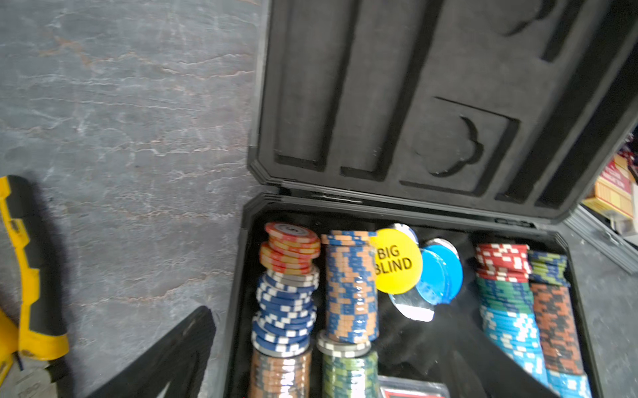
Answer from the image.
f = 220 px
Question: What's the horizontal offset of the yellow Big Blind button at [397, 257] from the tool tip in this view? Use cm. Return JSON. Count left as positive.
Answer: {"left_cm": -6.3}

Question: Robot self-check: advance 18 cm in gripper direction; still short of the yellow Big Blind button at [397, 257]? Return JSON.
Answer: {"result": false}

